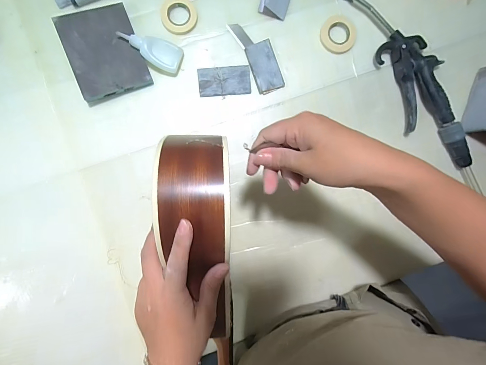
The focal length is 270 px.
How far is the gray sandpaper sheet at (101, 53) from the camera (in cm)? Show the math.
Endpoints: (86, 9), (119, 93)
Actual size ~ 12.9 cm
Size in pixels = sqrt((119 - 86)**2 + (93 - 9)**2) = 90 px
Depth = focal length * actual size / size in pixels = 270 * 12.9 / 90 = 38.7 cm
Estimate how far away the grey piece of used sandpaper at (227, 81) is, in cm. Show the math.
Endpoints: (198, 83), (250, 79)
Actual size ~ 7.9 cm
Size in pixels = sqrt((250 - 198)**2 + (83 - 79)**2) = 52 px
Depth = focal length * actual size / size in pixels = 270 * 7.9 / 52 = 41.0 cm
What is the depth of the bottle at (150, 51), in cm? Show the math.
Endpoints: (116, 32), (181, 62)
Actual size ~ 10.4 cm
Size in pixels = sqrt((181 - 116)**2 + (62 - 32)**2) = 72 px
Depth = focal length * actual size / size in pixels = 270 * 10.4 / 72 = 39.0 cm
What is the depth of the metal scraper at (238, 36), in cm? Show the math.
Endpoints: (231, 24), (248, 46)
Actual size ~ 4.4 cm
Size in pixels = sqrt((248 - 231)**2 + (46 - 24)**2) = 28 px
Depth = focal length * actual size / size in pixels = 270 * 4.4 / 28 = 42.4 cm
